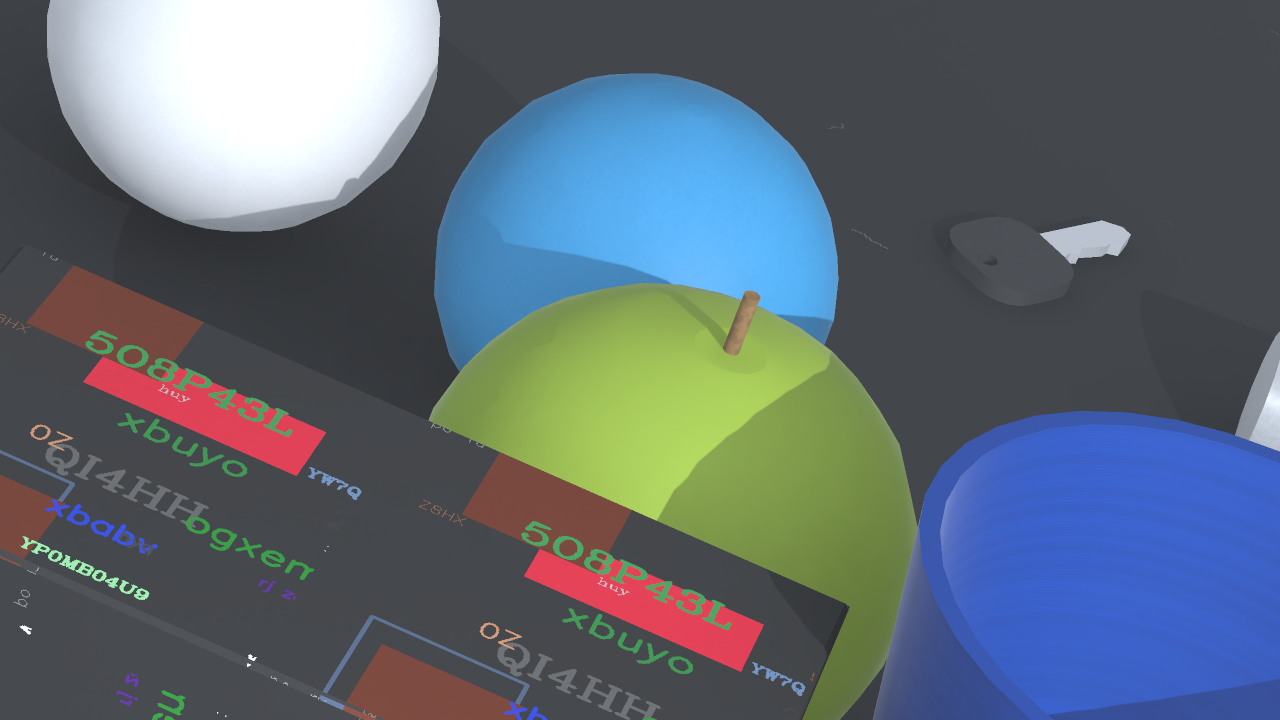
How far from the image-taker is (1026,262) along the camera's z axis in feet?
2.819

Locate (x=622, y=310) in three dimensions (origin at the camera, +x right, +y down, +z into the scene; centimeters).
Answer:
(-0.3, -0.7, 68.3)

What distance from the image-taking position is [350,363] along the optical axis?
77.3 cm

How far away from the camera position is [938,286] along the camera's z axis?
850 millimetres

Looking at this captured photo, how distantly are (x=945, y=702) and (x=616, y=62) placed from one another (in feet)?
0.969

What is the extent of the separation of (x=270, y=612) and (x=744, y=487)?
0.093 meters

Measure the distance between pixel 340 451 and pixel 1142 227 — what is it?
0.298 metres

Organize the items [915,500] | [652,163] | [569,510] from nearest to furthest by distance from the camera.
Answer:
[569,510], [652,163], [915,500]

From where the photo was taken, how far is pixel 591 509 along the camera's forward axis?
635mm

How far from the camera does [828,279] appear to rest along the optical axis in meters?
0.748

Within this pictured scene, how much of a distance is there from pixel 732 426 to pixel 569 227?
7.3cm

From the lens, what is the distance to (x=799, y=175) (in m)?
0.747

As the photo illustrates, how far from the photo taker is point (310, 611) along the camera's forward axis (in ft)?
1.963

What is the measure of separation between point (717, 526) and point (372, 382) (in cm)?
12.6

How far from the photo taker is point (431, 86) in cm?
77.9

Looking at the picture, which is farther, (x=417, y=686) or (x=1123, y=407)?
(x=1123, y=407)

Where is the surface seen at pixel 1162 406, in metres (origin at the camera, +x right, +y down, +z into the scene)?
(0.095, 0.009, 0.840)

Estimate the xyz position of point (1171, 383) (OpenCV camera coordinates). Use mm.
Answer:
(98, 4, 847)

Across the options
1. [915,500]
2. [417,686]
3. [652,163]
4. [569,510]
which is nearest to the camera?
[417,686]

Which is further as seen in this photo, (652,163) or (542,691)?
(652,163)

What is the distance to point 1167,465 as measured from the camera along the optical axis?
2.164 ft

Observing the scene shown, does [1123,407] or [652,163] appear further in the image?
[1123,407]

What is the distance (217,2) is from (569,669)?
7.27 inches
